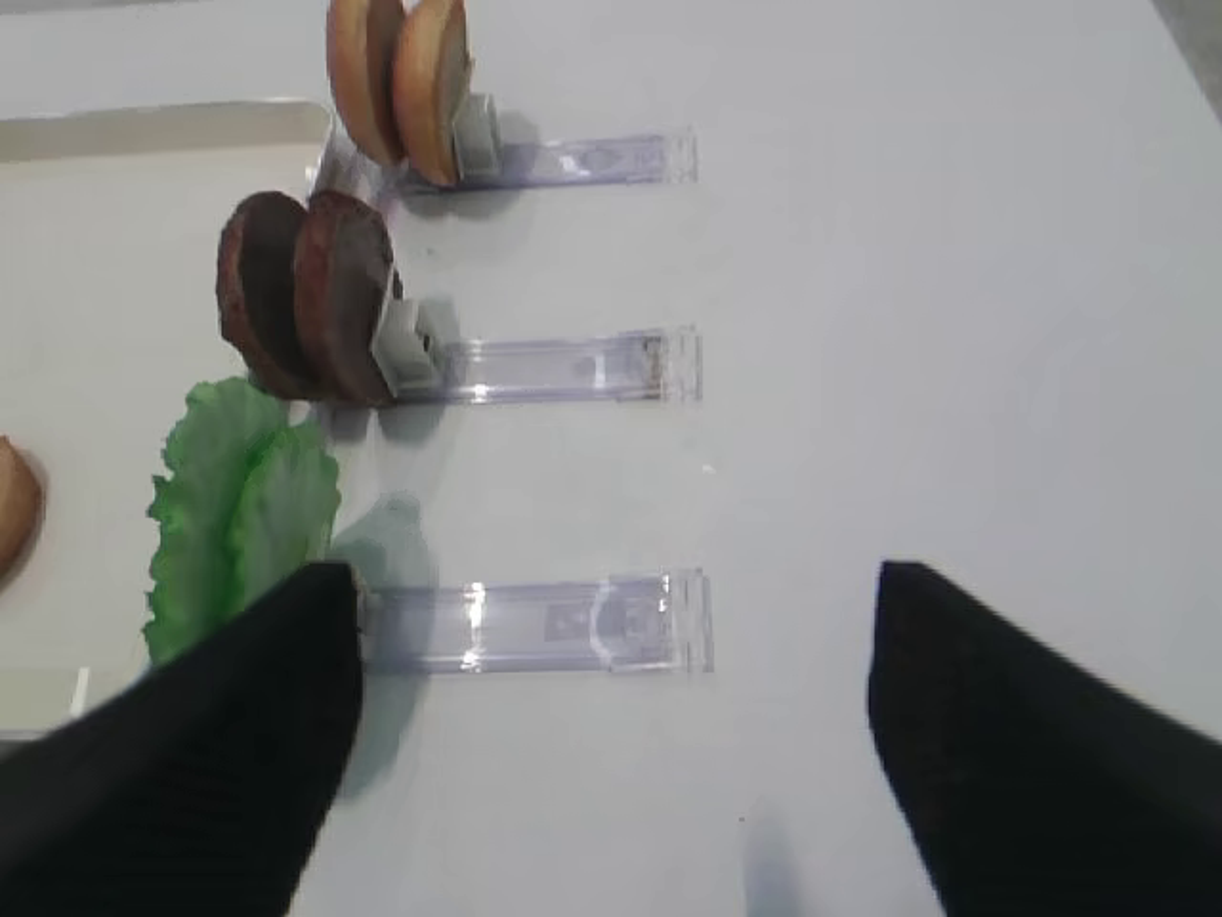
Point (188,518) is 12 cm above the work surface.
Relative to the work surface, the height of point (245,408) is 10 cm.
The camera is 33 cm above the work surface.
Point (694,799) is 0 cm above the work surface.
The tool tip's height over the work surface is 22 cm.
